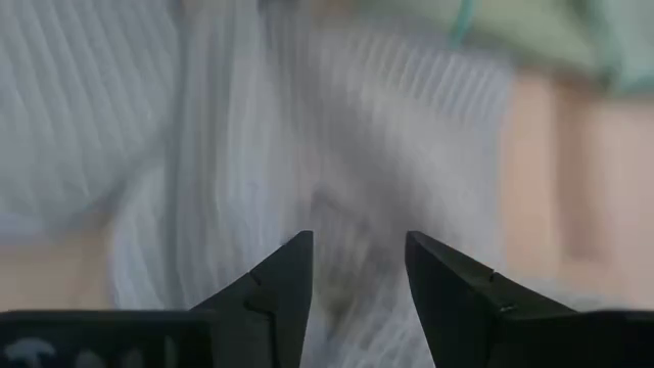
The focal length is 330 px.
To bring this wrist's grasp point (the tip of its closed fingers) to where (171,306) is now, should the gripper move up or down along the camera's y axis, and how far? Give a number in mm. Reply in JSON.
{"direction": "down", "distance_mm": 26}

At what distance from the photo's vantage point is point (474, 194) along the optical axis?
167 millimetres

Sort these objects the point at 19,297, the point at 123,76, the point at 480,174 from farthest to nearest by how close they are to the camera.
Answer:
the point at 480,174
the point at 123,76
the point at 19,297

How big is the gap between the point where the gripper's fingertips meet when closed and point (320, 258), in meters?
0.037

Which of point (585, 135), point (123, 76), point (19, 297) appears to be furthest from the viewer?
point (585, 135)

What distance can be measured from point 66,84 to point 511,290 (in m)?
0.174

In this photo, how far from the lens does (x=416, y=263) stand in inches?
3.68

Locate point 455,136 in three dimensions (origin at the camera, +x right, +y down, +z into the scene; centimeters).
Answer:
(6.8, -2.7, 17.6)

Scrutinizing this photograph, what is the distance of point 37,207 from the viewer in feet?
0.362

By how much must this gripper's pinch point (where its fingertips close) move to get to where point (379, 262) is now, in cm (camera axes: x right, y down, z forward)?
(1.2, 1.5, 3.4)

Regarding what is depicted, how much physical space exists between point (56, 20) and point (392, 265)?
184 mm

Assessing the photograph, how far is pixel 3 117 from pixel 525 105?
0.256 m

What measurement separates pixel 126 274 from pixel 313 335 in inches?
2.91

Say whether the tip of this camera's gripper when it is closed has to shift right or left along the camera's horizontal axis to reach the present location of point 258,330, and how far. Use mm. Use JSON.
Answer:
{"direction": "left", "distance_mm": 21}

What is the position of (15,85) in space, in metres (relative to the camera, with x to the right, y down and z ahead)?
(-0.126, -0.041, 0.132)

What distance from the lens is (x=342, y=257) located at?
143 mm

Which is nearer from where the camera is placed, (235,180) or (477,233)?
(235,180)

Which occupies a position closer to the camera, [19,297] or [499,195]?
[19,297]

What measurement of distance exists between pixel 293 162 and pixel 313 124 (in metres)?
0.021

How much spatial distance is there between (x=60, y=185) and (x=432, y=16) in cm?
18.6

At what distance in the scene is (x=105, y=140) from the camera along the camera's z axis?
12.9 centimetres

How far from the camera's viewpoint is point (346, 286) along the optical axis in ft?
0.455

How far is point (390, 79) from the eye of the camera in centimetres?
17.4

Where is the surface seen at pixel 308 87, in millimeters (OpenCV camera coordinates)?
(-10, -47, 159)

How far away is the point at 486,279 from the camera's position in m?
0.070

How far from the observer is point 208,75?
0.478ft

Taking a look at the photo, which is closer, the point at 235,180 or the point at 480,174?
the point at 235,180
